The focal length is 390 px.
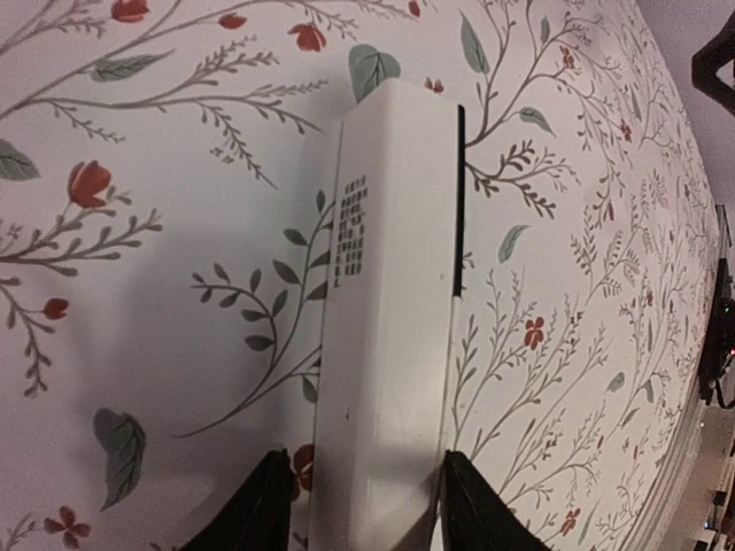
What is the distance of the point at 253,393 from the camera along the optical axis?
0.309 feet

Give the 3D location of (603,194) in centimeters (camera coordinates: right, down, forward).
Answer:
(13.4, -4.2, 18.9)

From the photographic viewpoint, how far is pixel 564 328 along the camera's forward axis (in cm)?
16.0

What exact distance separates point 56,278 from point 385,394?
8.0cm

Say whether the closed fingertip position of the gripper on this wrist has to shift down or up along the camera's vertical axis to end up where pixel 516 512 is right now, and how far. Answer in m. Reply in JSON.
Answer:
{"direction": "down", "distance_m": 0.055}

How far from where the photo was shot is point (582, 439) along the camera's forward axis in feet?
0.551

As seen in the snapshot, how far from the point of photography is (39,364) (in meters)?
0.068

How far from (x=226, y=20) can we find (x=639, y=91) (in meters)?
0.322

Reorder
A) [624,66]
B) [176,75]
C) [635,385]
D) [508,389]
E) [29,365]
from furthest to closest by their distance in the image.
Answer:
[624,66]
[635,385]
[508,389]
[176,75]
[29,365]

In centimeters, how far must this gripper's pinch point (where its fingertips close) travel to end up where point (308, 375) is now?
3.0

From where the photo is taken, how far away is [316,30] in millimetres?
109

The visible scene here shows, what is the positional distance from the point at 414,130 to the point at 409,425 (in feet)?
0.219

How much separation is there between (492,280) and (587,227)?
0.264 ft

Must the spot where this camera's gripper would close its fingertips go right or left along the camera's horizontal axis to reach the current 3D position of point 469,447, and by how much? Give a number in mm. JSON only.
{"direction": "right", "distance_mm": 38}

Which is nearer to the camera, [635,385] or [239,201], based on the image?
[239,201]

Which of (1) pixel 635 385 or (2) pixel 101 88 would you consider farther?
(1) pixel 635 385

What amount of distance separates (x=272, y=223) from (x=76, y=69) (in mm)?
70

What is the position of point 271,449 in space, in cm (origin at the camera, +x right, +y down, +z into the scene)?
(-2.5, 4.8, 9.5)

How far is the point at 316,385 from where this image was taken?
10.2 centimetres

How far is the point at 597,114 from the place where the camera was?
0.645 ft

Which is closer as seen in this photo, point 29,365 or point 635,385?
point 29,365

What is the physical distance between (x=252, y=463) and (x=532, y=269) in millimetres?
125

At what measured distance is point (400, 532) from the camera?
7.7 centimetres

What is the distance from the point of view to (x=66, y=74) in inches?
2.86

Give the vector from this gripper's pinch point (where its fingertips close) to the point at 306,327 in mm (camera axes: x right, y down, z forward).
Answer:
(-16, -37, 10)

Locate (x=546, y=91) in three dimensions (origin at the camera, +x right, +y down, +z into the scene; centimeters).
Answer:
(9.1, -8.9, 16.8)

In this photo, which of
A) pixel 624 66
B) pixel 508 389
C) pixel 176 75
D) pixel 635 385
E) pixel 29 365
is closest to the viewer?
pixel 29 365
